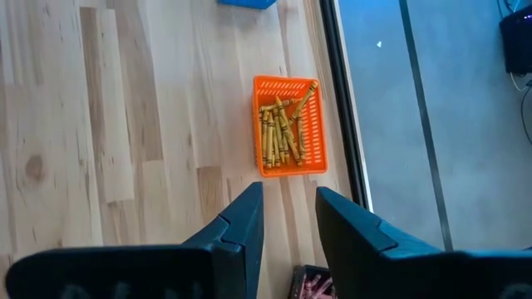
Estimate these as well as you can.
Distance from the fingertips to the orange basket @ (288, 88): 35.6 cm.
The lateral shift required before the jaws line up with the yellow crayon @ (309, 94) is 5.4 cm right.
